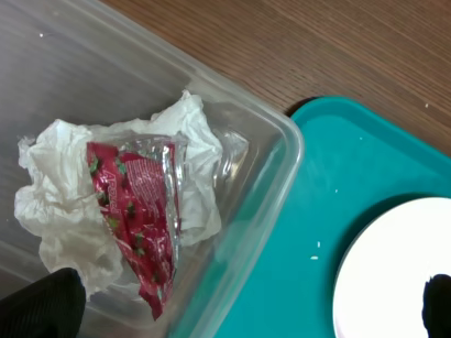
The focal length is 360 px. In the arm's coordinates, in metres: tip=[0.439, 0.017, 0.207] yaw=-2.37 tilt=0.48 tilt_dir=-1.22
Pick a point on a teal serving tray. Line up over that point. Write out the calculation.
Teal serving tray: at (370, 167)
Spot straight below the gripper: (205, 201)
Offset right in the picture ≈ 0.152 m
Offset up in the picture ≈ 0.025 m
Picture right, in the arm's axes = (cos(yaw), sin(yaw)) = (cos(-2.37), sin(-2.37)) = (-0.717, -0.697)
Picture up, in the arm's axes = (-sin(yaw), cos(yaw)) = (0.697, -0.717)
Move = offset right × picture right + offset up × picture up = 0.152 × (-0.717, -0.697) + 0.025 × (0.697, -0.717) = (-0.092, -0.124) m
Goal = tip + move = (0.439, 0.017) + (-0.092, -0.124) = (0.347, -0.107) m
Distance to move = √((-0.092)² + (-0.124)²) = 0.154 m
Already lined up (within 0.02 m)? 0.154 ≥ 0.02, so no
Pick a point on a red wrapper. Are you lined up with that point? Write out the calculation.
Red wrapper: at (138, 167)
Spot straight below the gripper: (205, 201)
Offset right in the picture ≈ -0.046 m
Offset up in the picture ≈ 0.026 m
Picture right, in the arm's axes = (cos(yaw), sin(yaw)) = (cos(-2.37), sin(-2.37)) = (-0.717, -0.697)
Picture up, in the arm's axes = (-sin(yaw), cos(yaw)) = (0.697, -0.717)
Move = offset right × picture right + offset up × picture up = -0.046 × (-0.717, -0.697) + 0.026 × (0.697, -0.717) = (0.051, 0.013) m
Goal = tip + move = (0.439, 0.017) + (0.051, 0.013) = (0.490, 0.030) m
Distance to move = √(0.051² + 0.013²) = 0.053 m
Lined up (within 0.02 m)? 0.053 ≥ 0.02, so no
